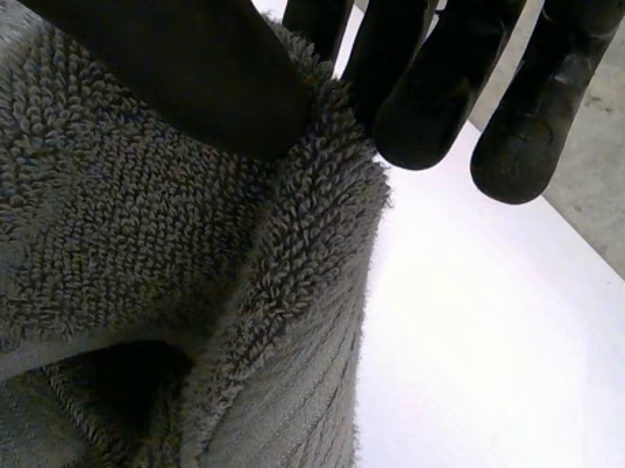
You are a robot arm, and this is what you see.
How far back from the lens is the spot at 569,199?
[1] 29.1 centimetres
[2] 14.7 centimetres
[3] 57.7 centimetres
3
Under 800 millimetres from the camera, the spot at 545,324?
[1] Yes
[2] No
1
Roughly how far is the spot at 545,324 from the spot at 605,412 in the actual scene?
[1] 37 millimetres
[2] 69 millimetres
2
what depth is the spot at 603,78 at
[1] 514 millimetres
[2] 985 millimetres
1
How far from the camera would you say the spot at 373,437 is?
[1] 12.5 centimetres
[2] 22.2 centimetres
2
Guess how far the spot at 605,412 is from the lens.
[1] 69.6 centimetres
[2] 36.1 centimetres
2
